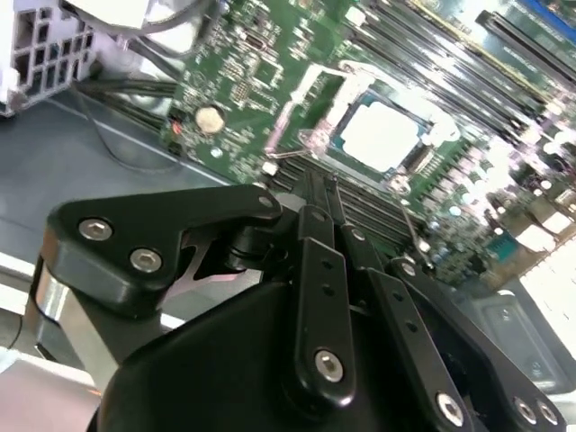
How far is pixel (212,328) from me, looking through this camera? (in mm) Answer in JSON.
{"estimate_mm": 69}

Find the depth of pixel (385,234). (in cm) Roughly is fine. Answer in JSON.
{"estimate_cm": 31}

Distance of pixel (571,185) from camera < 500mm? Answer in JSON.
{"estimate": true}

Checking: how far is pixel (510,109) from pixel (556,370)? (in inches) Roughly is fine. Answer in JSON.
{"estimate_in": 7}

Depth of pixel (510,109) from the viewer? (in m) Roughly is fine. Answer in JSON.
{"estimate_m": 0.25}

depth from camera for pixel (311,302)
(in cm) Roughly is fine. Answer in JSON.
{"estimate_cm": 8}

